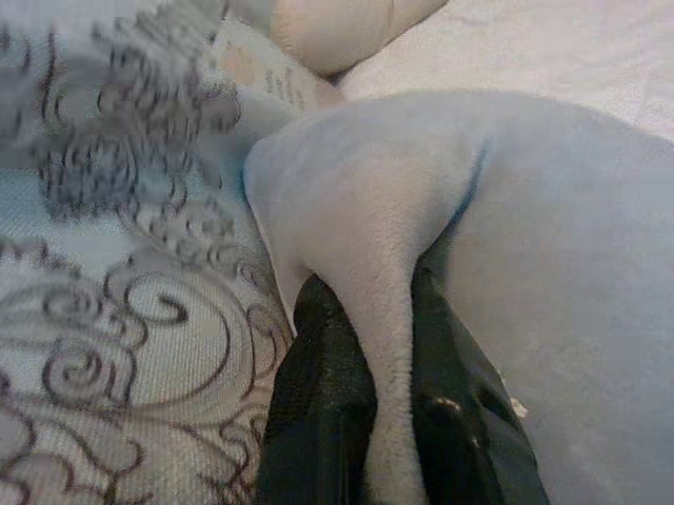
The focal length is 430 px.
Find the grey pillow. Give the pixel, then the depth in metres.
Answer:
[548, 231], 0.104 metres

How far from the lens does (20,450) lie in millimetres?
80

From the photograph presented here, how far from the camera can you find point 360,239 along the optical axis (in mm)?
76

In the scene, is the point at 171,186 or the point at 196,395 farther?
the point at 171,186

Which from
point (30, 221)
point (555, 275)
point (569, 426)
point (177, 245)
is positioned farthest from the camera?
point (177, 245)

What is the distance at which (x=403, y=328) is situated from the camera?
66 mm

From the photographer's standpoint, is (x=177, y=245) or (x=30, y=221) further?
(x=177, y=245)

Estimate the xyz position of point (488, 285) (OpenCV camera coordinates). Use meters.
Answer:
(0.034, 0.007, 0.098)

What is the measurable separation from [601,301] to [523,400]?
0.028 m

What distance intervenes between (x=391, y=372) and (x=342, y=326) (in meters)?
0.011

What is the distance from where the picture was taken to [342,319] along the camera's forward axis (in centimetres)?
7.1

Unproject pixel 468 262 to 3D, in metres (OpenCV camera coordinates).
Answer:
(0.031, 0.002, 0.102)

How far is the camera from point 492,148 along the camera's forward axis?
122 millimetres

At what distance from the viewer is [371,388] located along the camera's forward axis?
2.46 inches

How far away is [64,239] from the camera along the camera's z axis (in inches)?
4.86

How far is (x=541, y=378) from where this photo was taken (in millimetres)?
82

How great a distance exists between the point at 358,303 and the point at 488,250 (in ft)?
0.156

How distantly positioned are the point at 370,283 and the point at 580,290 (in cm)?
5.2
